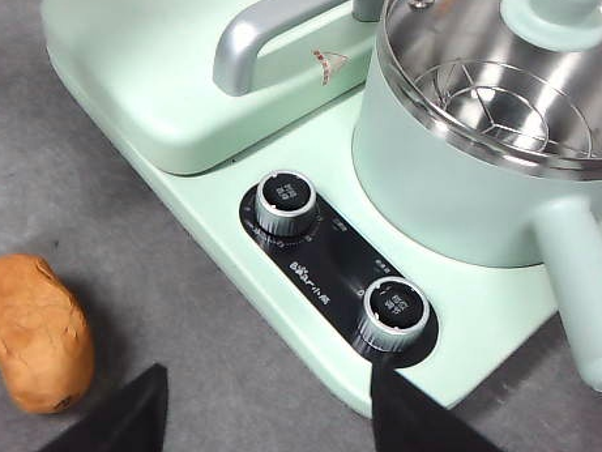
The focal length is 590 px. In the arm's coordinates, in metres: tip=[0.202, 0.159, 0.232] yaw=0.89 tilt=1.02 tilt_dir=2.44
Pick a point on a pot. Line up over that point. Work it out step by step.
Pot: pixel (516, 113)
Spot straight below the gripper: below the picture
Error right in the picture ≈ 0.153 m
Error up in the picture ≈ 0.228 m
Picture right, in the arm's axes = (cos(yaw), sin(yaw)) = (cos(0.89), sin(0.89)) = (0.629, 0.777)
Picture up, in the arm's axes = (-sin(yaw), cos(yaw)) = (-0.777, 0.629)
Move = error right × picture right + error up × picture up = 0.153 × (0.629, 0.777) + 0.228 × (-0.777, 0.629) = (-0.081, 0.262) m
Goal = tip + move = (0.202, 0.159) + (-0.081, 0.262) = (0.121, 0.421) m
Length of the move = √((-0.081)² + 0.262²) = 0.274 m
Already lined up (within 0.02 m)? 0.274 ≥ 0.02, so no
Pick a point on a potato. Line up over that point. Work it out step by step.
Potato: pixel (29, 318)
Spot straight below the gripper: below the picture
Error right in the picture ≈ -0.120 m
Error up in the picture ≈ 0.104 m
Picture right, in the arm's axes = (cos(yaw), sin(yaw)) = (cos(0.89), sin(0.89)) = (0.629, 0.777)
Picture up, in the arm's axes = (-sin(yaw), cos(yaw)) = (-0.777, 0.629)
Move = error right × picture right + error up × picture up = -0.120 × (0.629, 0.777) + 0.104 × (-0.777, 0.629) = (-0.156, -0.028) m
Goal = tip + move = (0.202, 0.159) + (-0.156, -0.028) = (0.046, 0.131) m
Length of the move = √((-0.156)² + (-0.028)²) = 0.158 m
Already lined up (within 0.02 m)? 0.158 ≥ 0.02, so no
